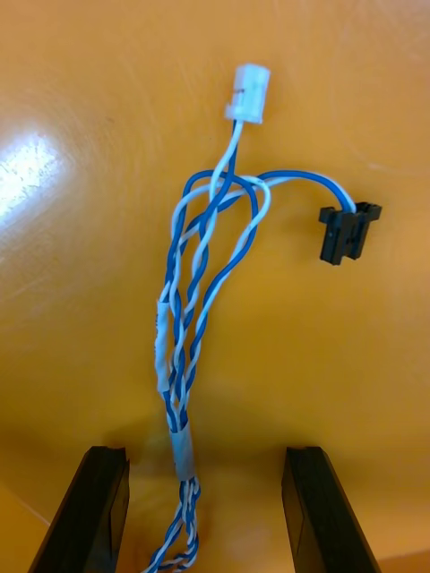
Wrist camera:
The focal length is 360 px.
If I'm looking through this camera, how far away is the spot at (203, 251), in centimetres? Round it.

About 7 cm.

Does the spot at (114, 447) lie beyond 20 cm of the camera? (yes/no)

No.

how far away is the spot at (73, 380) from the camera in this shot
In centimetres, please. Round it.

Its depth is about 9 cm.

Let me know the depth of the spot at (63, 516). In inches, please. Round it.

Estimated at 3 in.

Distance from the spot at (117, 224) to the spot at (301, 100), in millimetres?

I'd say 42 mm.

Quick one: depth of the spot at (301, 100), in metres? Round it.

0.06 m or so.

